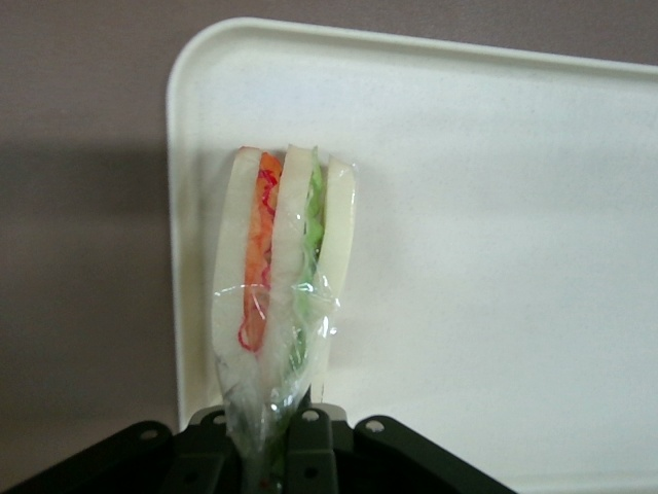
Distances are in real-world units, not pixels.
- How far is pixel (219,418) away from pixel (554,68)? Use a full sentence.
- As the crow flies, pixel (219,418) to pixel (554,68) is 0.211 meters.
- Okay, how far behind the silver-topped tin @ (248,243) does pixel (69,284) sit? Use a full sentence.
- No silver-topped tin in view, so I can't say.
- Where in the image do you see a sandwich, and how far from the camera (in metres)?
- (283,268), 0.136 meters
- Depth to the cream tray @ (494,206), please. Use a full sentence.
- From the look of it, the cream tray @ (494,206) is 0.206 meters from the camera.
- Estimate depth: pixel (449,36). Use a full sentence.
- The estimated depth of pixel (449,36) from the camera is 0.184 meters.
